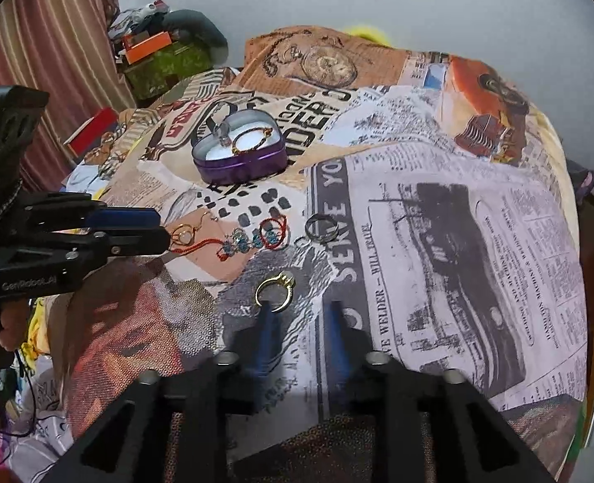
farther object (the point at 363,332 | the point at 486,265) ... the point at 486,265
the point at 430,152 camera range ... 20.9 centimetres
estimated depth of the point at 195,175 ... 27.5 centimetres
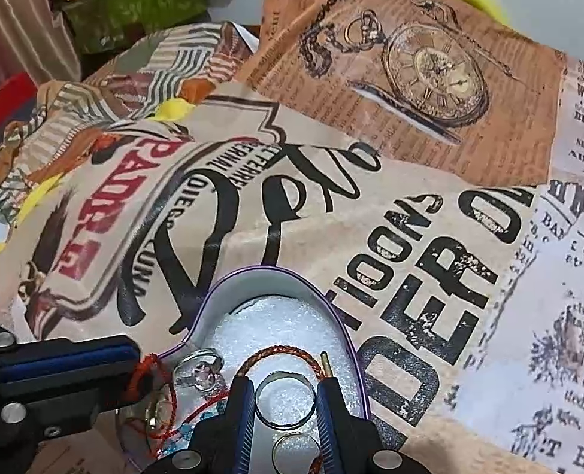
farther object (the point at 492,351 | the point at 333,397) ... the point at 492,351
the point at 420,450 camera range ... 12.9 centimetres
estimated depth of the point at 497,70 ... 38.3 centimetres
